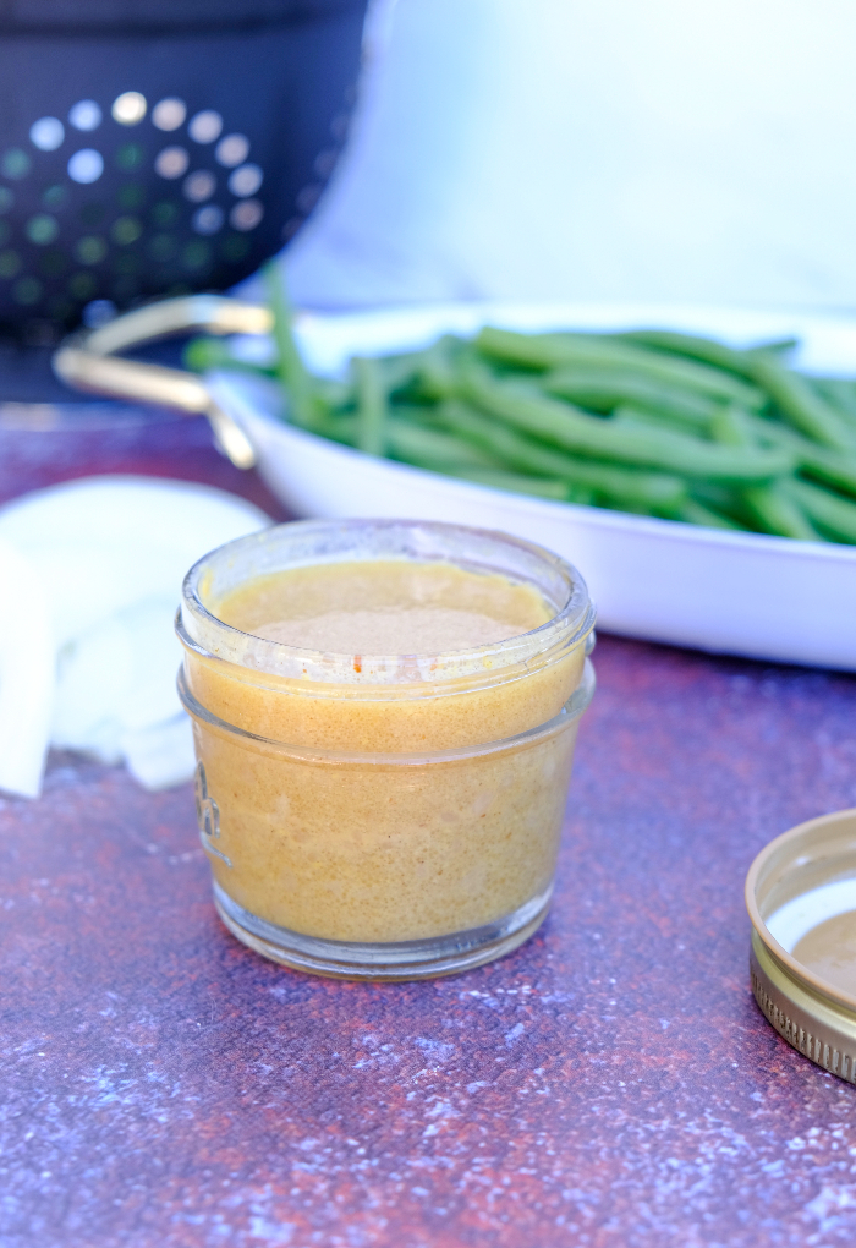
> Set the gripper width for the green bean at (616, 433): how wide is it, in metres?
0.008
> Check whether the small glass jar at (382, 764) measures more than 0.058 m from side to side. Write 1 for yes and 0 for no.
1
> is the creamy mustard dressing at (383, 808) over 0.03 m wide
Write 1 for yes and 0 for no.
1
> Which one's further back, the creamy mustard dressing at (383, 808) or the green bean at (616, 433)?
green bean
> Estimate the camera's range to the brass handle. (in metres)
0.533
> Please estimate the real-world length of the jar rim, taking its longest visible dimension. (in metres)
0.070
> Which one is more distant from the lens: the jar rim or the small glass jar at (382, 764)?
jar rim
